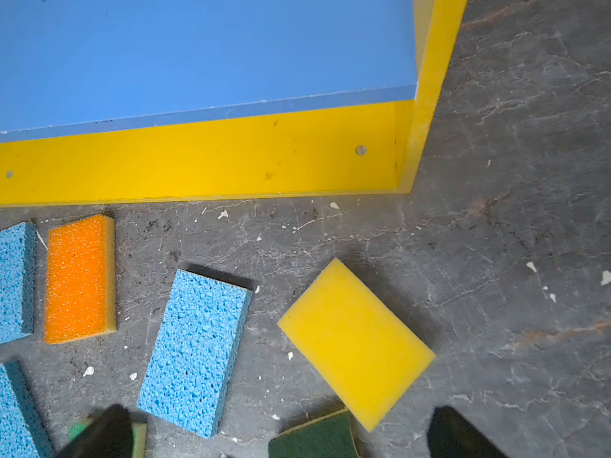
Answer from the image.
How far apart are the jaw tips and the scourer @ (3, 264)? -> The fingertips are 427 millimetres from the scourer @ (3, 264).
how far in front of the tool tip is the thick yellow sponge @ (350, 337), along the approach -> About 130 millimetres, forward only.
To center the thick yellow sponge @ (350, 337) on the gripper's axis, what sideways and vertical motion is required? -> To line the gripper up with the thick yellow sponge @ (350, 337) in its own frame, it should move 55 millimetres right and 96 millimetres down.
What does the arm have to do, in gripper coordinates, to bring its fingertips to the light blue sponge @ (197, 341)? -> Measured from the fingertips in the gripper's frame, the light blue sponge @ (197, 341) lies 72 millimetres left, 133 millimetres down and 165 millimetres forward.
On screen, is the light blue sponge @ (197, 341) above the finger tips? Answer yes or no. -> Yes.
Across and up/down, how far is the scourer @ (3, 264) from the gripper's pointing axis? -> The alignment correction needed for the scourer @ (3, 264) in the tool frame is 311 millimetres left and 119 millimetres down.
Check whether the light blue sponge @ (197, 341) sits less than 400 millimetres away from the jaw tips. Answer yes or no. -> Yes
